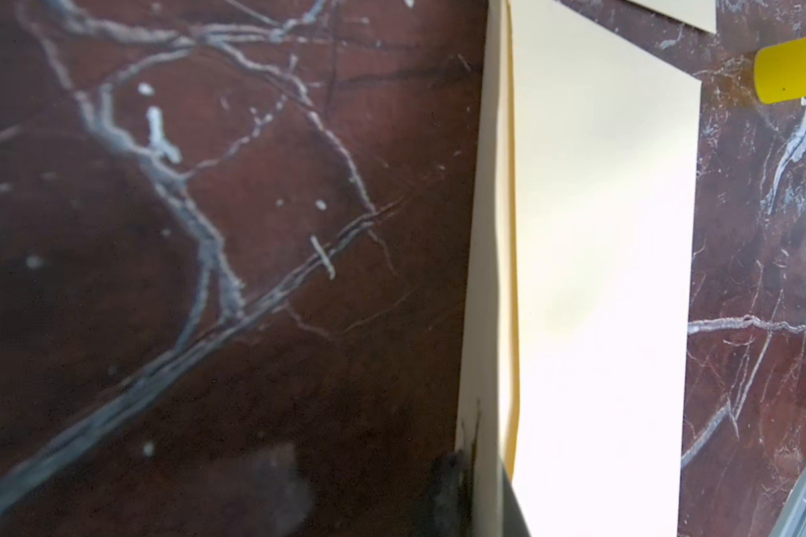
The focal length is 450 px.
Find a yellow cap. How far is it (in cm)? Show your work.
Position in the image: (792, 65)
Endpoints: (787, 42), (799, 97)
Span in pixels = sqrt((799 - 787)^2 + (97 - 42)^2) = 56 px
Actual span: about 2.5 cm
Depth = focal length * actual span / span in pixels = 450 * 2.5 / 56 = 20.1 cm
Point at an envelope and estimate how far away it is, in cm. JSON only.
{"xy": [575, 325], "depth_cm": 13.7}
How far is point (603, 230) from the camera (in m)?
0.146
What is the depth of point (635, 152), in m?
0.157
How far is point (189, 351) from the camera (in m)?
0.079
